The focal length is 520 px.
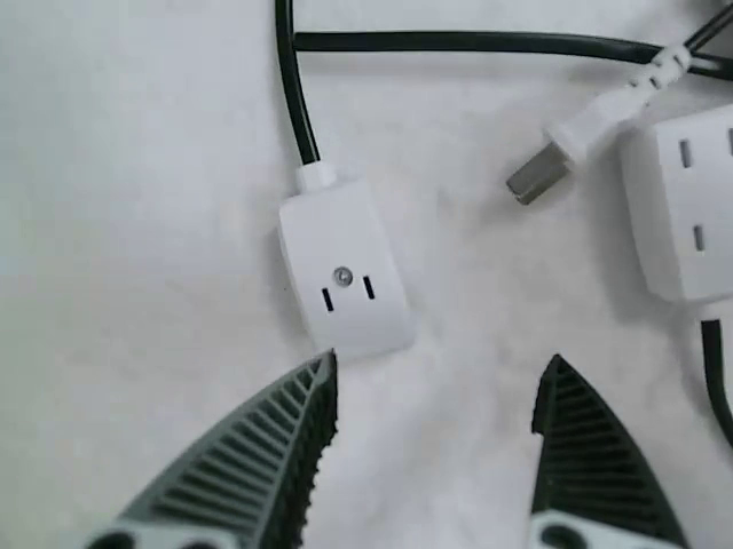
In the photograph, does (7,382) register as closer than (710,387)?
No

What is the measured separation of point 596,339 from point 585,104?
0.07 meters

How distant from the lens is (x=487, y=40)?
0.14m

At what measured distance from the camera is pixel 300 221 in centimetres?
14.8

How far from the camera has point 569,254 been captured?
0.513 ft

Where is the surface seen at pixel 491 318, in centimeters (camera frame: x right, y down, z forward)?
(3.9, 1.4, 16.1)

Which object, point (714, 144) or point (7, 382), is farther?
point (7, 382)

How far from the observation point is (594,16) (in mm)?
145

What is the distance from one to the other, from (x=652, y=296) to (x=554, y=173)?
2.07 inches

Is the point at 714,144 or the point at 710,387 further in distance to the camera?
the point at 710,387

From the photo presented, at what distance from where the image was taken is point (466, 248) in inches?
6.23

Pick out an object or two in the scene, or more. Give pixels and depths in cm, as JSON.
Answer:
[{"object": "loose plug", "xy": [549, 160], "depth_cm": 13.8}, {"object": "small single socket", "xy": [345, 276], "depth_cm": 14.7}]

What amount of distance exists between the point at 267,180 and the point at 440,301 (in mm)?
65

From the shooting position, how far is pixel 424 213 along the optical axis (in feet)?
0.52

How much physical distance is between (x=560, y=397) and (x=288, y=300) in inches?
3.52

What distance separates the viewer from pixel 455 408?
0.17m

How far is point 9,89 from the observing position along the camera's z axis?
160mm

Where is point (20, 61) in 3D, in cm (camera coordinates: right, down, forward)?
(-10.7, -6.6, 15.9)
